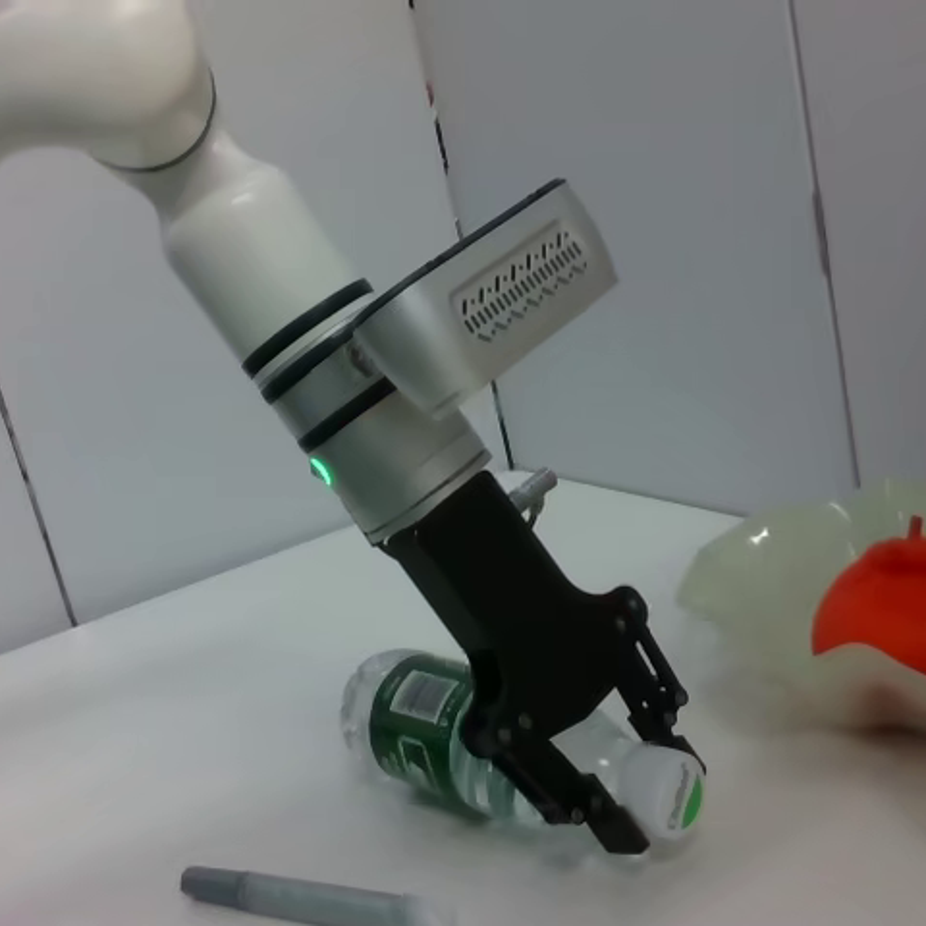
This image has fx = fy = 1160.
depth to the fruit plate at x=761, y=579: 601 mm
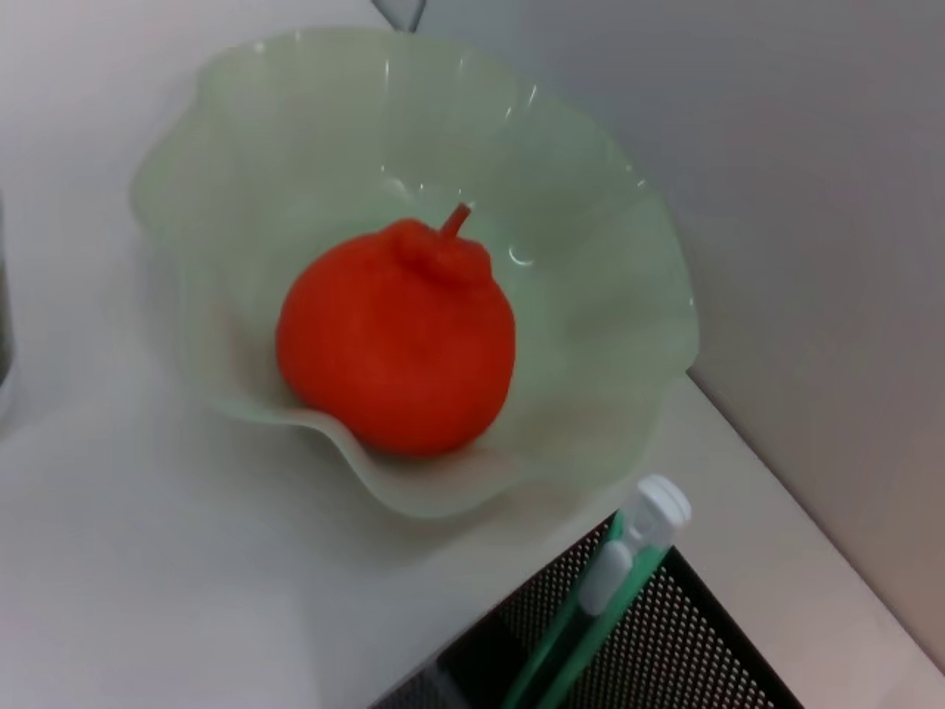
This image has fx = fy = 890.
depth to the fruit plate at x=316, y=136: 374 mm
